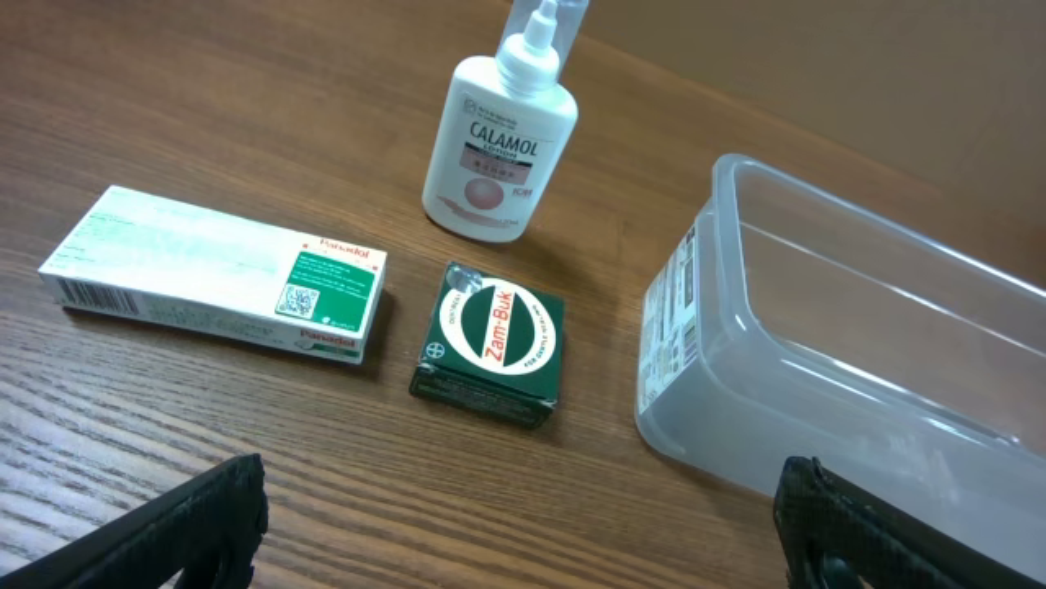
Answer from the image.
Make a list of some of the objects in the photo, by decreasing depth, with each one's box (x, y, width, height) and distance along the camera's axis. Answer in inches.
clear plastic container: [636, 155, 410, 426]; 13.2 in
white lotion bottle: [423, 0, 156, 242]; 9.7 in
small dark green box: [410, 262, 154, 165]; 9.2 in

